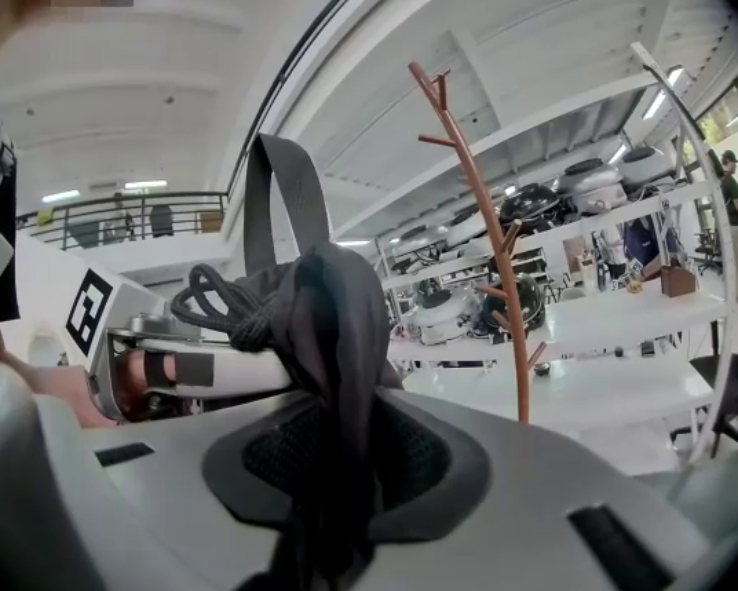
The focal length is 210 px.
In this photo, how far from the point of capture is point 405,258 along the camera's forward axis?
3.780ft

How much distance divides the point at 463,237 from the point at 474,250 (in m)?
0.200

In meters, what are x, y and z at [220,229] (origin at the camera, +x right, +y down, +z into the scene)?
(-2.686, -1.201, 3.169)

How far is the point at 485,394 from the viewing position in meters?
1.231

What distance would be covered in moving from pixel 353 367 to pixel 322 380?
0.67 inches

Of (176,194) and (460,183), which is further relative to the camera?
(176,194)

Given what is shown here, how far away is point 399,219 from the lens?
1.603 meters

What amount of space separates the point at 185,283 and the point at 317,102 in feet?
13.615

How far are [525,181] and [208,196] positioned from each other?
4.691 metres

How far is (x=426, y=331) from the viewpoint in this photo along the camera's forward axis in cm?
118.5

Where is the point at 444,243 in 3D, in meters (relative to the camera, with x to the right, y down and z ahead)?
(0.447, -0.306, 1.196)

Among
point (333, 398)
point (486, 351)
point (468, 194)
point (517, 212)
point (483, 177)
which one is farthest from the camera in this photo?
point (468, 194)

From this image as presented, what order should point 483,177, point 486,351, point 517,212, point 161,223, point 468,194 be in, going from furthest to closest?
1. point 161,223
2. point 468,194
3. point 483,177
4. point 486,351
5. point 517,212

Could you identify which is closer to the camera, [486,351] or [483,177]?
[486,351]

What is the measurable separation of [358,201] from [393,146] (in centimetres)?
109.5

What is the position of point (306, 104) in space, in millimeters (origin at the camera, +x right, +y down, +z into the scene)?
(-434, -1422, 1167)

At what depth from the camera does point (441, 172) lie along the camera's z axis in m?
0.871

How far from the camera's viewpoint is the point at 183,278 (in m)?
3.274

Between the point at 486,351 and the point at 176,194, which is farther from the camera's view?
the point at 176,194

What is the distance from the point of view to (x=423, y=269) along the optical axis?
103.2cm

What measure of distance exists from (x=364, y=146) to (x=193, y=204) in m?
3.339

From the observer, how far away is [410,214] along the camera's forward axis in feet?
5.102

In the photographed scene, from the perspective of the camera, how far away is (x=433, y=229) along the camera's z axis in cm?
122.5
